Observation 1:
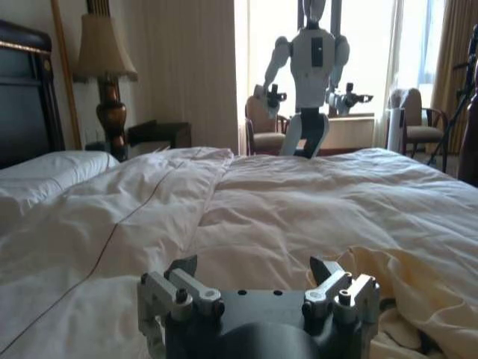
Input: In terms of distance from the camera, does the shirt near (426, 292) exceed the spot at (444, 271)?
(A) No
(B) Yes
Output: A
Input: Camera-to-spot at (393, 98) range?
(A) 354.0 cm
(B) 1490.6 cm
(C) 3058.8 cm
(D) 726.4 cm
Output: A
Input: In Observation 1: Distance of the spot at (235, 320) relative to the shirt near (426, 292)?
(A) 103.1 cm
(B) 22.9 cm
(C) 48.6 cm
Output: C
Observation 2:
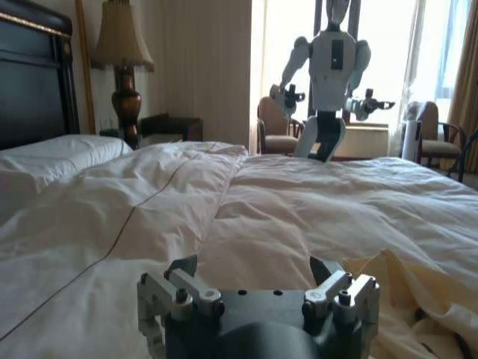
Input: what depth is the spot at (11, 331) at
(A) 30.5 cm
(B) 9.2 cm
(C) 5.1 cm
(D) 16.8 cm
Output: A
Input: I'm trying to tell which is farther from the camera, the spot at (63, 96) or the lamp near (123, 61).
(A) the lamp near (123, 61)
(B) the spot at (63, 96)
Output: A
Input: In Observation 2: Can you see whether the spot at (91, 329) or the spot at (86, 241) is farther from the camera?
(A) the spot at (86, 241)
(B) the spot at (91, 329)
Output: A
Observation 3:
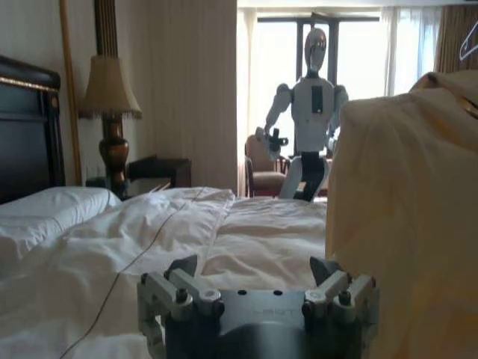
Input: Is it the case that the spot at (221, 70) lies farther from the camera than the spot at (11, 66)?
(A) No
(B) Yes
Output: B
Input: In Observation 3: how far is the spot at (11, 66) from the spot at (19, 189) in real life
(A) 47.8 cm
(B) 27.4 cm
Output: A
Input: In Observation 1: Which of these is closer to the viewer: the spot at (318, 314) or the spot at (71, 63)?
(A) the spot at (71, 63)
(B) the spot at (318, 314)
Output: B
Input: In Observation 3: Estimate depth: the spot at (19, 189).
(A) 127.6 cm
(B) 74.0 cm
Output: A
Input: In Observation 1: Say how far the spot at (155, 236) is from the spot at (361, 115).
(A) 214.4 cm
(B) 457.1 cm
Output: B
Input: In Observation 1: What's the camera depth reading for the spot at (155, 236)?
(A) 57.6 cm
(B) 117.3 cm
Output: A
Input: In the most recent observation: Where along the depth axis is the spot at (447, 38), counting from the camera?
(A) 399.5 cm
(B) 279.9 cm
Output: A
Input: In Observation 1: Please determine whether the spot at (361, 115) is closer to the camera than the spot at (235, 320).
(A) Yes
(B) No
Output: B
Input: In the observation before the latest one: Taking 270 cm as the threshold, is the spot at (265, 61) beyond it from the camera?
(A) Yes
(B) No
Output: A
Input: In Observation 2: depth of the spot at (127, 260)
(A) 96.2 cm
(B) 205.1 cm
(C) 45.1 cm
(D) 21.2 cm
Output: C
